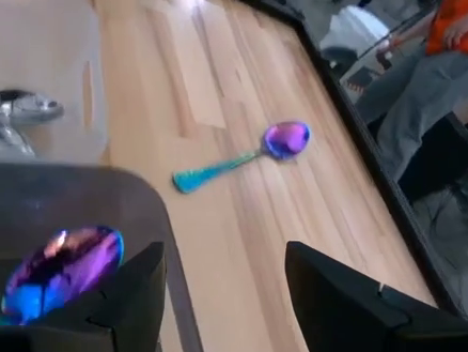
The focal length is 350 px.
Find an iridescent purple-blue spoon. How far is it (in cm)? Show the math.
Pixel: (62, 266)
Opposite edges: (0, 301), (123, 237)
Apparent size = √((123 − 0)² + (301 − 237)²) = 139 px
True size ≈ 6.7 cm
Depth = focal length × true size / apparent size = 350 × 6.7 / 139 = 16.9 cm
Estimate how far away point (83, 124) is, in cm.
27.6
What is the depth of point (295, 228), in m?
0.35
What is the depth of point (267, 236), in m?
0.32
